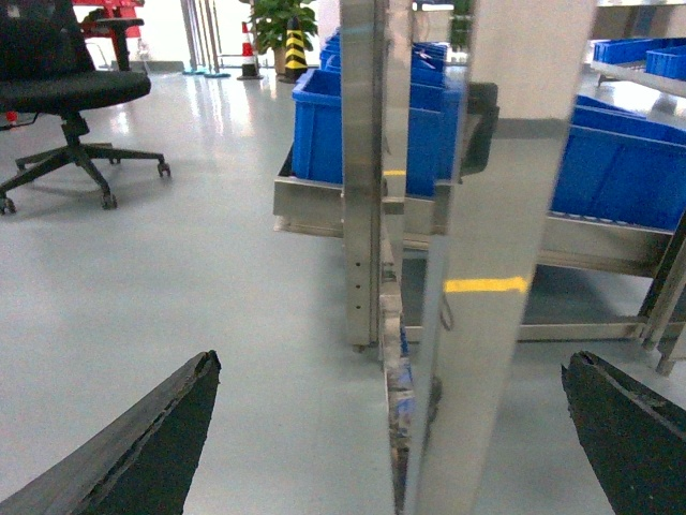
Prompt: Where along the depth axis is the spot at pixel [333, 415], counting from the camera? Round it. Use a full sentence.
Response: The range from the camera to the spot at pixel [333, 415] is 78 centimeters.

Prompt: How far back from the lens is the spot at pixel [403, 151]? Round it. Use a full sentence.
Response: Relative to the camera, the spot at pixel [403, 151] sits at a depth of 63 centimeters.

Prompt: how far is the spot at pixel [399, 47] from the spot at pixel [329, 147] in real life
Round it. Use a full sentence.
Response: A straight line from the spot at pixel [329, 147] to the spot at pixel [399, 47] would be 25 centimeters long.

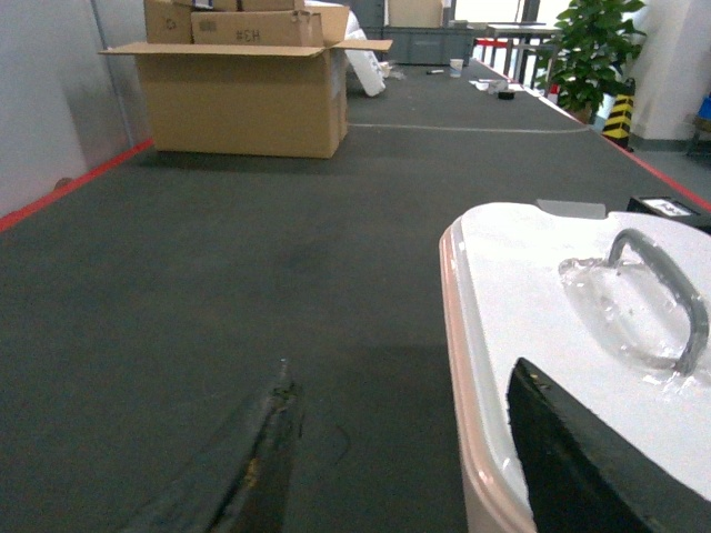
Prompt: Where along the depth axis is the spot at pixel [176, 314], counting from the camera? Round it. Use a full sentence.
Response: The range from the camera to the spot at pixel [176, 314] is 55 centimeters.

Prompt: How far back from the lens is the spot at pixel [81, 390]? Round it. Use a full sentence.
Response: Relative to the camera, the spot at pixel [81, 390] sits at a depth of 44 centimeters.

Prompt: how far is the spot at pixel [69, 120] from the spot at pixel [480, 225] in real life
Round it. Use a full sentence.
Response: A straight line from the spot at pixel [480, 225] to the spot at pixel [69, 120] would be 98 centimeters long.

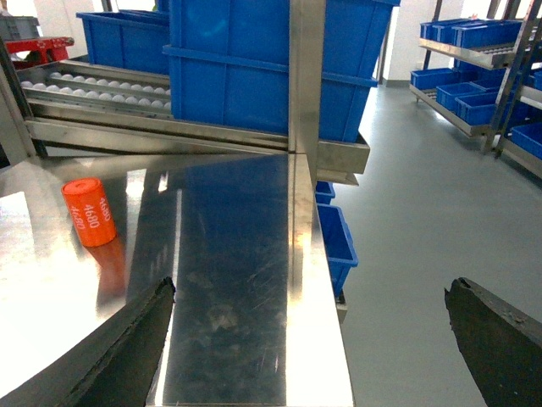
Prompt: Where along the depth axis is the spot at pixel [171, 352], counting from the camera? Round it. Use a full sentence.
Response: The range from the camera to the spot at pixel [171, 352] is 31 centimeters.

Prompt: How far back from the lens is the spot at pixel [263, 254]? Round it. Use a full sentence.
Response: Relative to the camera, the spot at pixel [263, 254] sits at a depth of 44 centimeters.

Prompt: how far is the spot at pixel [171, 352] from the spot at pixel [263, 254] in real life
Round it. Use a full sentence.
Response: A straight line from the spot at pixel [263, 254] to the spot at pixel [171, 352] would be 17 centimeters long.

